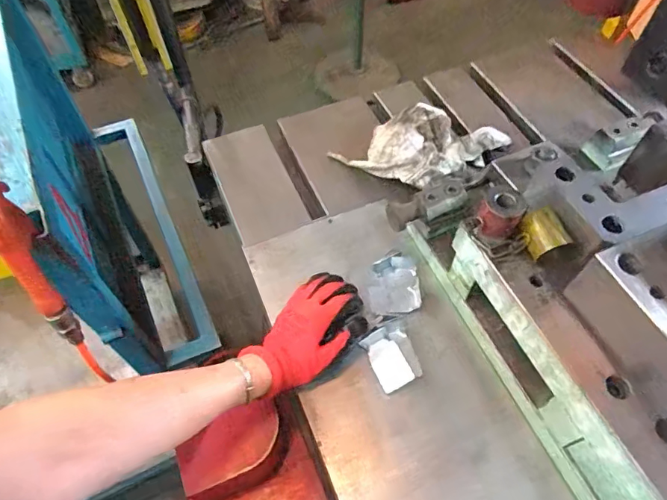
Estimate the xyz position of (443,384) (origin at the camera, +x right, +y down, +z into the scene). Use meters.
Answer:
(0.126, 0.155, 0.538)

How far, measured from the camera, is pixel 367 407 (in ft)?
1.73

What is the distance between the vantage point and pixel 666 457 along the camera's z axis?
1.261 feet

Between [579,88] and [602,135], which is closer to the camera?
[602,135]

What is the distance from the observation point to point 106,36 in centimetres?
232.3

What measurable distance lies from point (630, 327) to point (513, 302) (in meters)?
0.10

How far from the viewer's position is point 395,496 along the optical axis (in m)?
0.48

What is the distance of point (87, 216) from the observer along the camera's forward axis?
1.17 metres

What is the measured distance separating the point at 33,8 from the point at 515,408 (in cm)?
253.8

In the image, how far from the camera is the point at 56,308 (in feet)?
1.57

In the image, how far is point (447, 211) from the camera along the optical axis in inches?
23.20

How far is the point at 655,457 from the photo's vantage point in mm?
389

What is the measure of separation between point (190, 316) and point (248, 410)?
0.98 metres

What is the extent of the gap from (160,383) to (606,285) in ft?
1.37

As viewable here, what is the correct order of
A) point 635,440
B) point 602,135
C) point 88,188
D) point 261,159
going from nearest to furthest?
1. point 635,440
2. point 602,135
3. point 261,159
4. point 88,188

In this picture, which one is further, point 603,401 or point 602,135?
point 602,135

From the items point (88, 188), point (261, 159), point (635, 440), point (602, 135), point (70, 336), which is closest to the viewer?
point (635, 440)

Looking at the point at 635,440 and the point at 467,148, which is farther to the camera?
the point at 467,148

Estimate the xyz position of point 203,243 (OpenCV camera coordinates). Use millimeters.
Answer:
(-542, -27, 1956)

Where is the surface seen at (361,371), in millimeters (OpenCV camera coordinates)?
(33, 141, 546)

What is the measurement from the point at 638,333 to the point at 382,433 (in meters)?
0.27

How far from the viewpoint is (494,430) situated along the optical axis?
507 millimetres

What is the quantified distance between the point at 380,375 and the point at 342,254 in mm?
191
